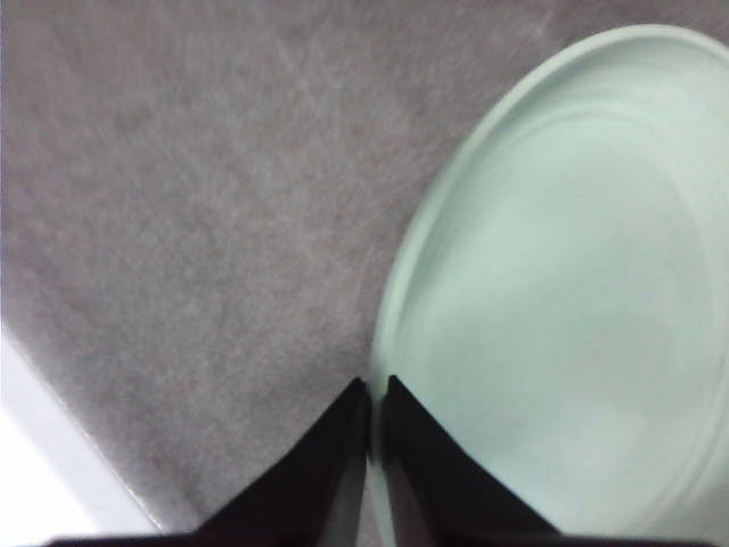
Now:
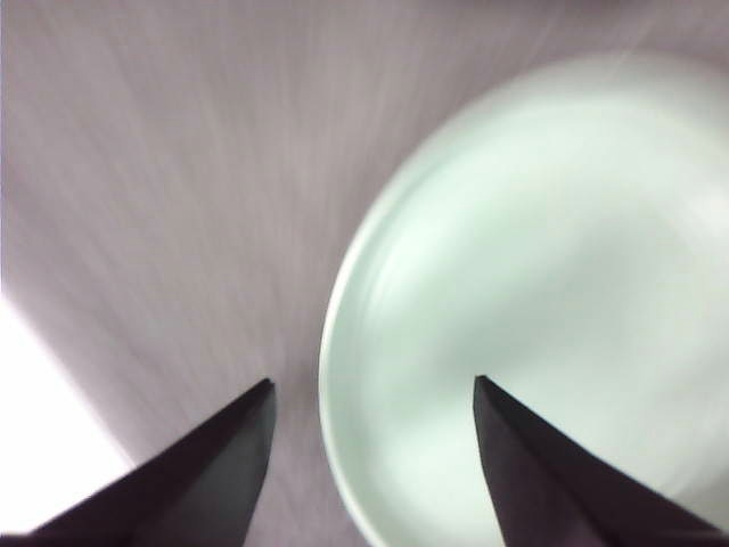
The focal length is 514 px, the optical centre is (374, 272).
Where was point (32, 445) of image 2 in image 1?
out of view
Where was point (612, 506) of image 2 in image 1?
on the gripper
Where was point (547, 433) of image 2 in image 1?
on the gripper
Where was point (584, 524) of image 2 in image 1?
on the gripper
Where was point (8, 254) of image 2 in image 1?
out of view
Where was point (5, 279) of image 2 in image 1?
out of view
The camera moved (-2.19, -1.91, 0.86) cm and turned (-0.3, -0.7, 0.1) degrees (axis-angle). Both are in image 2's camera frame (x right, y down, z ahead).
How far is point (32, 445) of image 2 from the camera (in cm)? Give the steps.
In image 1: out of view, so can't triangulate
Depth by eye ≈ 18.5 cm
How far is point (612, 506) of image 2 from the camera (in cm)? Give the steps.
In image 1: it moves with the camera, so can't triangulate
Depth by eye ≈ 7.3 cm
